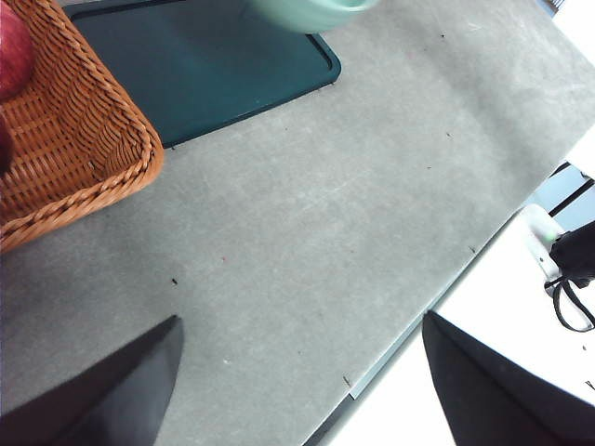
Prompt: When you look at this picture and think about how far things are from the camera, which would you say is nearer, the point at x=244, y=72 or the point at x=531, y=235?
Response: the point at x=244, y=72

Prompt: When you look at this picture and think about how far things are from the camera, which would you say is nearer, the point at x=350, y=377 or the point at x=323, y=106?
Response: the point at x=350, y=377

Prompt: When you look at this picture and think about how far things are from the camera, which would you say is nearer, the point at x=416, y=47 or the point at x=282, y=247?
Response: the point at x=282, y=247

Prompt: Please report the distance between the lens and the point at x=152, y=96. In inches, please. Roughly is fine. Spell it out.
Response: fifteen inches

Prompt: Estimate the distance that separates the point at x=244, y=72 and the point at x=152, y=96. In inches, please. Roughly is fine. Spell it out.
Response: four inches

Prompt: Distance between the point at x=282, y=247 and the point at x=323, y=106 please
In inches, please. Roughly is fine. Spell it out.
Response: seven inches

